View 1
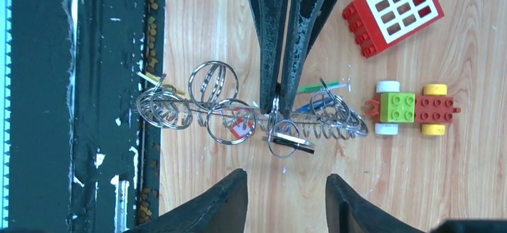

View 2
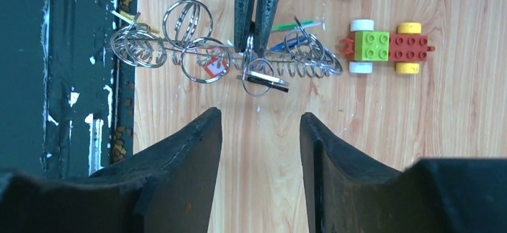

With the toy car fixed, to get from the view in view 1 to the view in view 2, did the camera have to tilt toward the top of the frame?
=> no
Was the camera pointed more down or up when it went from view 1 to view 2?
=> down
